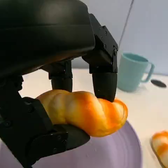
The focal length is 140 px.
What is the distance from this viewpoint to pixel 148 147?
0.231 m

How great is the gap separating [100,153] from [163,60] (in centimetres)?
43.5

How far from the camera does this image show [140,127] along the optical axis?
0.270 metres

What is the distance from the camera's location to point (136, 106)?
33.0 centimetres

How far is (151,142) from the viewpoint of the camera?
240 millimetres

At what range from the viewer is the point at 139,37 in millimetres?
435

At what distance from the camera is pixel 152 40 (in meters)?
0.440

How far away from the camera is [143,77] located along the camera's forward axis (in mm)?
459

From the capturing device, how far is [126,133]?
22.6 centimetres

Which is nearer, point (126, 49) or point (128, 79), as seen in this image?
point (128, 79)

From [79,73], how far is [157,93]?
0.806ft

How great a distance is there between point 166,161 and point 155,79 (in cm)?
36.1

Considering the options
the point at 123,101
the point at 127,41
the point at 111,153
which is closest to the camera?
the point at 111,153

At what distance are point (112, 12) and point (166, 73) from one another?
0.326 m

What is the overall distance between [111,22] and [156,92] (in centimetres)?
25.5

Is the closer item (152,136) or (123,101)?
(152,136)

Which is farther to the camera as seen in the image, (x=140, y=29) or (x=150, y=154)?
(x=140, y=29)

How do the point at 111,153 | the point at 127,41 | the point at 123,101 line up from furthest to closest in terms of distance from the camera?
1. the point at 127,41
2. the point at 123,101
3. the point at 111,153

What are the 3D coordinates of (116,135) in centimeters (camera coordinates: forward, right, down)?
(23.2, 5.7, 8.8)

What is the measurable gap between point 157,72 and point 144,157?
0.400 m

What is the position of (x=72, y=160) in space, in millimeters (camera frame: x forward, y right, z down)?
(196, -16, 109)

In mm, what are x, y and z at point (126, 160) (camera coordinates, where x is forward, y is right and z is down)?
(190, 60, 110)

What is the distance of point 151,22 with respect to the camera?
408 mm
